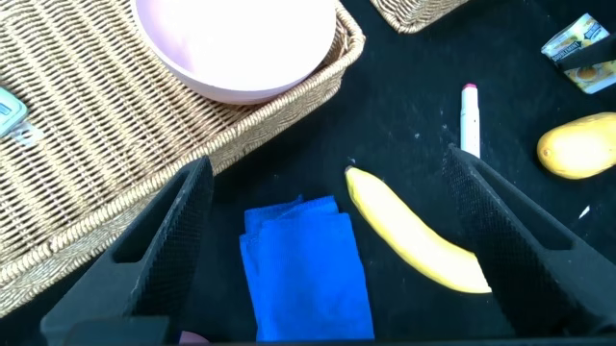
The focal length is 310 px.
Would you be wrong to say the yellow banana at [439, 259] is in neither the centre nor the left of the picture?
no
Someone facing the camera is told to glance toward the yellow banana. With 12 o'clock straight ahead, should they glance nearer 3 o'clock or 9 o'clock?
9 o'clock
